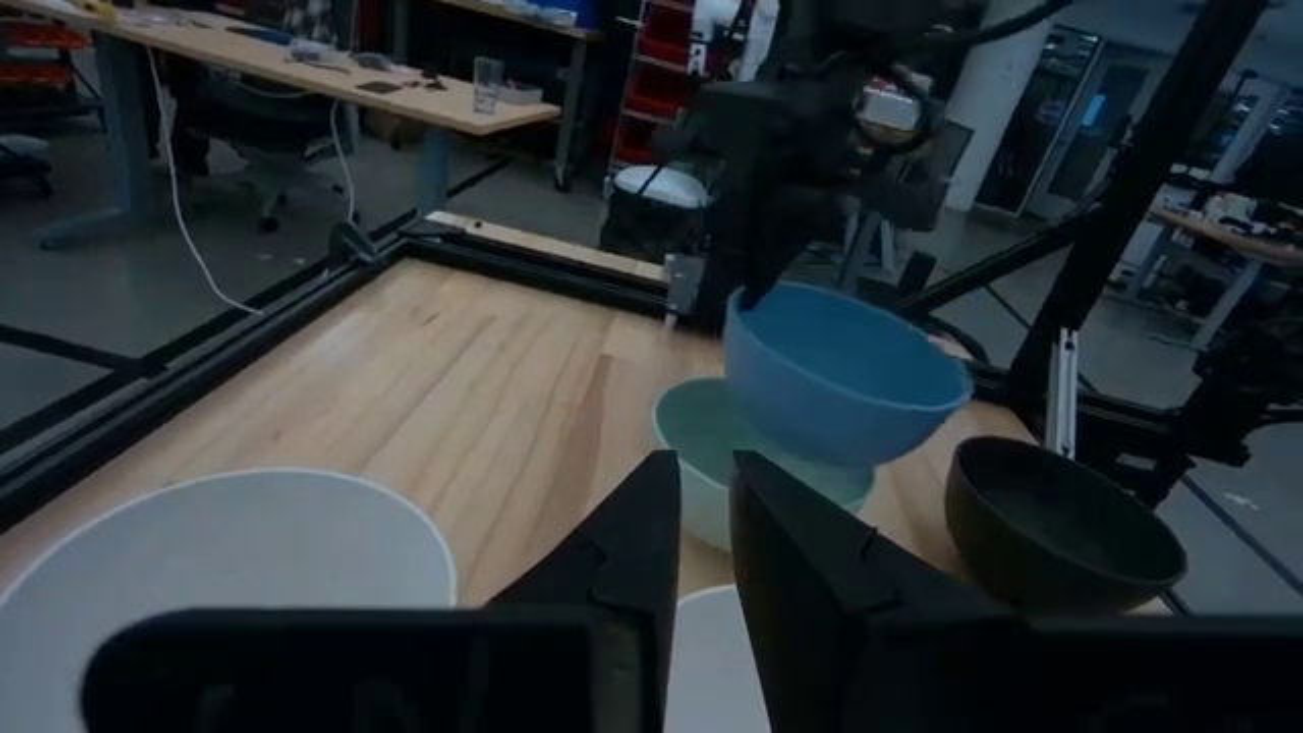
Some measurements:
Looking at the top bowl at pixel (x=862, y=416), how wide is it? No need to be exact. 127 mm.
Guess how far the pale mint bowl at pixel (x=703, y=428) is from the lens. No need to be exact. 491 mm.
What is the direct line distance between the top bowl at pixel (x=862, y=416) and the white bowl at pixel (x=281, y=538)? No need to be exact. 294 mm.
